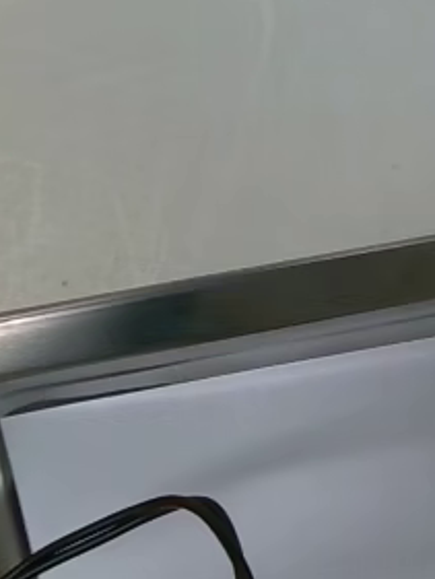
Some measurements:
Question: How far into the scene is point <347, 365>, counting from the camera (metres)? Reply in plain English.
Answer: Around 0.185 m.

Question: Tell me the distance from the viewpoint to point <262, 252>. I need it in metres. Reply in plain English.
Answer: Roughly 0.184 m from the viewpoint.

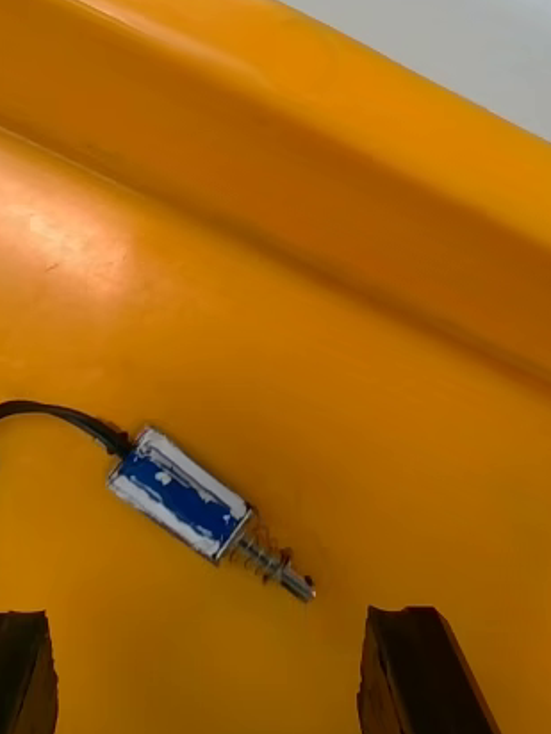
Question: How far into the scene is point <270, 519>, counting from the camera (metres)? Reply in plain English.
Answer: Around 0.165 m.

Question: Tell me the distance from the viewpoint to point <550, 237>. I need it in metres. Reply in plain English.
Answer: Roughly 0.108 m from the viewpoint.

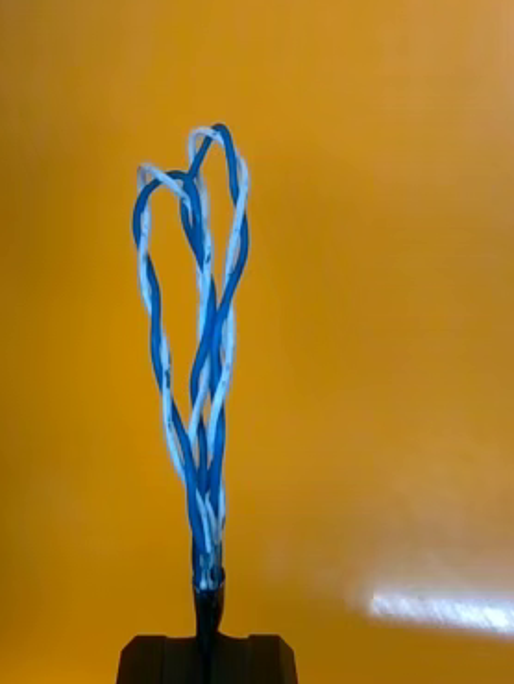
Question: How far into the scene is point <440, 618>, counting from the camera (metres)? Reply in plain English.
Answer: Around 0.167 m.

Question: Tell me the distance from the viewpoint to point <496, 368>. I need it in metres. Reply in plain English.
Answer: Roughly 0.147 m from the viewpoint.

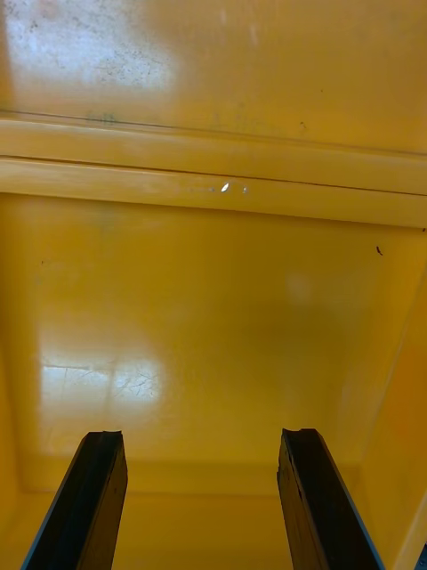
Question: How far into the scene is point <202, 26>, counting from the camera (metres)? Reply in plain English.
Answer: Around 0.190 m.

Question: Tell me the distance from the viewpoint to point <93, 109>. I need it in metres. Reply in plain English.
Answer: Roughly 0.202 m from the viewpoint.

